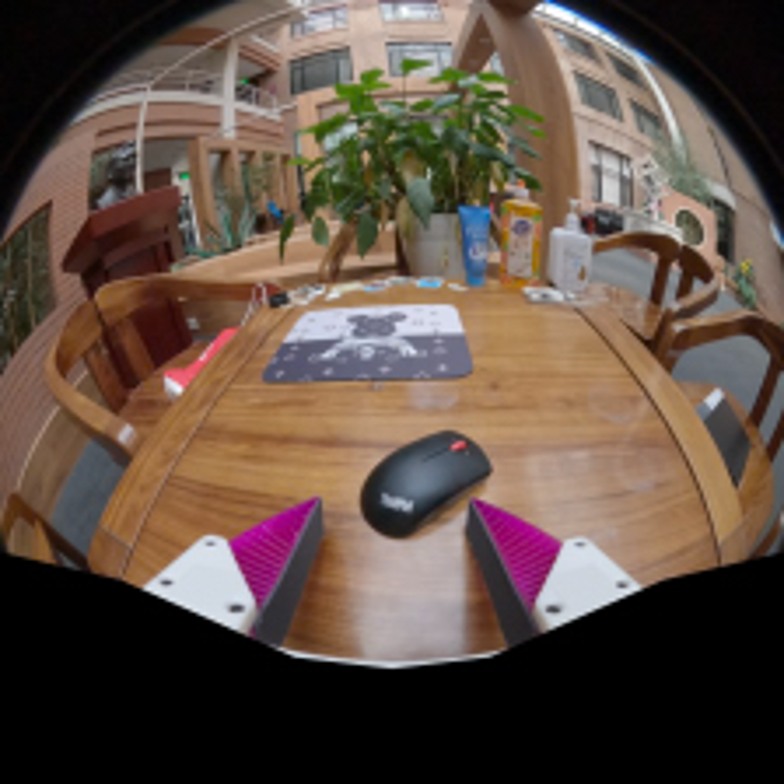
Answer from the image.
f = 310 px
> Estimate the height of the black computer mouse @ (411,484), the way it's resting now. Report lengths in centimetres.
It's 2.9 centimeters tall.
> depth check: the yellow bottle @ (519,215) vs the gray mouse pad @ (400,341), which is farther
The yellow bottle, by depth.
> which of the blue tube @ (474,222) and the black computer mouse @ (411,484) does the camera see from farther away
That would be the blue tube.
